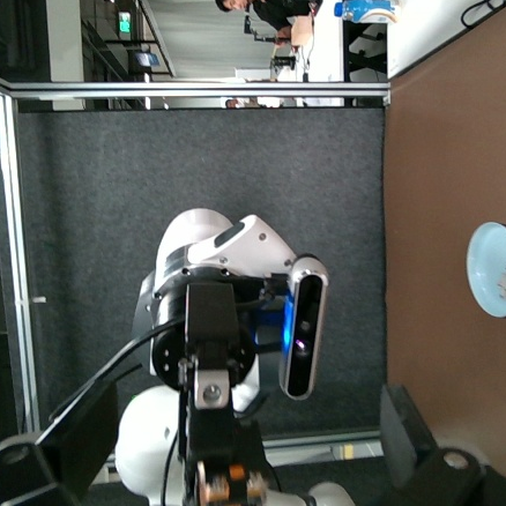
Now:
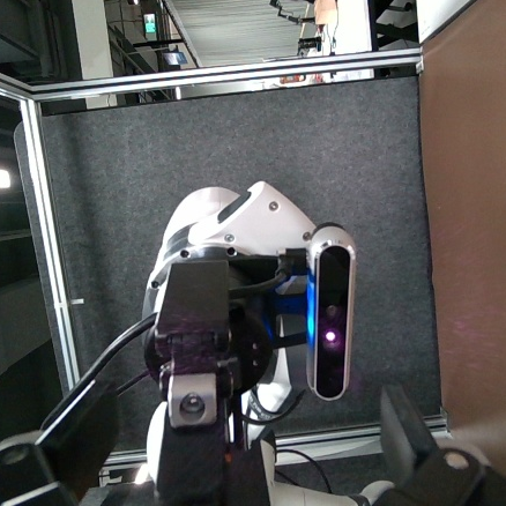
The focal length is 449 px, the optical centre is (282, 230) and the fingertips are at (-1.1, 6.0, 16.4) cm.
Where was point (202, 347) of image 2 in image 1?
[219, 350]
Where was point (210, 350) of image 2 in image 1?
[225, 353]
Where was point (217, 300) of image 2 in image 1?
[229, 316]
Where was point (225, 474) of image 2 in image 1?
[236, 442]
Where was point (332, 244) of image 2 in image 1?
[309, 273]
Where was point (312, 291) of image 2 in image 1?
[290, 309]
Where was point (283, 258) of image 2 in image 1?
[269, 281]
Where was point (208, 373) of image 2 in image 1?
[223, 370]
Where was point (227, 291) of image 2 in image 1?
[235, 309]
